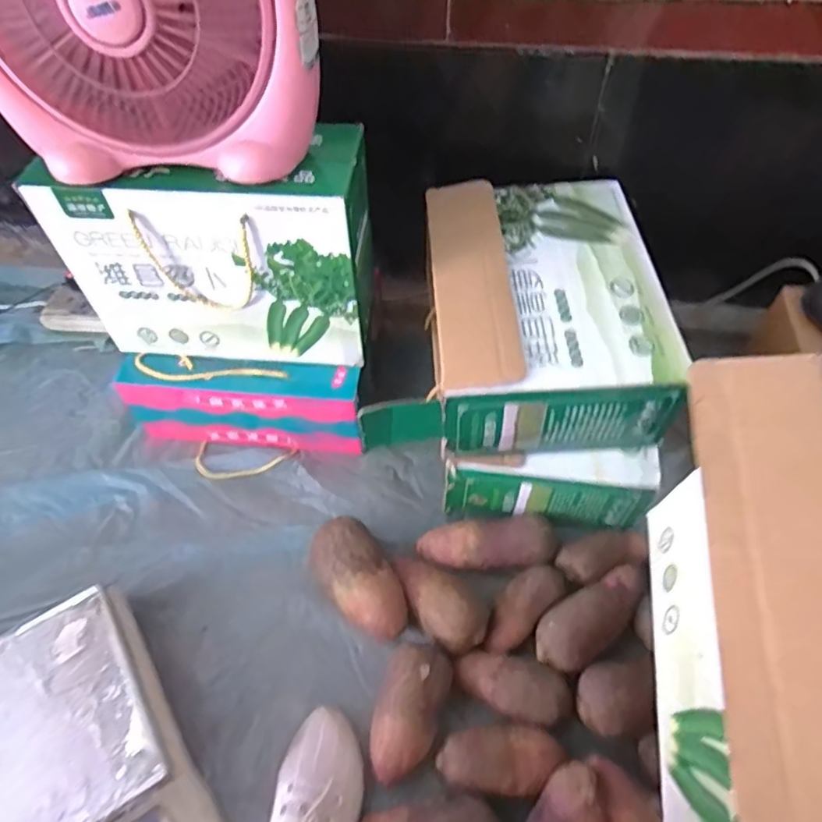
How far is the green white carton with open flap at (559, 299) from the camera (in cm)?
76.6
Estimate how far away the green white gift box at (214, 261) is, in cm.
74.2
